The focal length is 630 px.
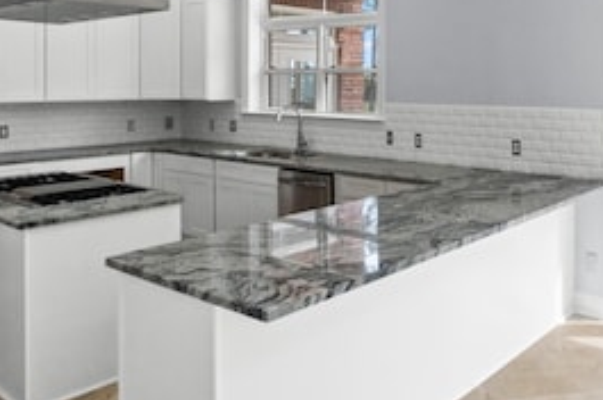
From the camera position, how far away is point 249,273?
2162 mm

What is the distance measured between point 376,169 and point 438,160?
489mm

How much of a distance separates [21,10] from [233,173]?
2099 mm

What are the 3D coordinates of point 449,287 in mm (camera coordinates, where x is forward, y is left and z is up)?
(2882, -673, -394)

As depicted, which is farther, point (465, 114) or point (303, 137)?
point (303, 137)

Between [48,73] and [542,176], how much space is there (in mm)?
4368

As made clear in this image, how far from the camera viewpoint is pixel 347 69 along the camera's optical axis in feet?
18.0

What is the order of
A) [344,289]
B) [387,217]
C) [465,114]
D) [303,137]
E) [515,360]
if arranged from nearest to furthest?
[344,289], [387,217], [515,360], [465,114], [303,137]

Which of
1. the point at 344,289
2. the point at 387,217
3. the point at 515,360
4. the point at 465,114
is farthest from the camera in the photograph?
the point at 465,114

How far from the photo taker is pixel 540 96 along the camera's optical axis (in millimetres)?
3857

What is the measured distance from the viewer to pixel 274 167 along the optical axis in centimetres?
522

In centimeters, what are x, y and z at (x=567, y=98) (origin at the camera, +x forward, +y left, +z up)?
(369, -166, 62)

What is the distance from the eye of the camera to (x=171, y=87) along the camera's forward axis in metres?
6.60

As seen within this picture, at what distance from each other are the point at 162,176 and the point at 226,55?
49.7 inches

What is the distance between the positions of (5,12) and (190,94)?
2.49 m

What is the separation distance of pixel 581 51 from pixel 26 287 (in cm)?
312

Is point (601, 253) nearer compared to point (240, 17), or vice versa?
point (601, 253)

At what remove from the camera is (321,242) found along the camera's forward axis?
2512 mm

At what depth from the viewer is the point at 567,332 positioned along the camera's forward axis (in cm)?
362

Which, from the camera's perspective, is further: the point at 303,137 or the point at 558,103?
the point at 303,137

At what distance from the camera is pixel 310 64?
594cm

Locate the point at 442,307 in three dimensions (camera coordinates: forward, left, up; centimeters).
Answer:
(287, -64, -48)

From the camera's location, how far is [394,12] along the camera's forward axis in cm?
478
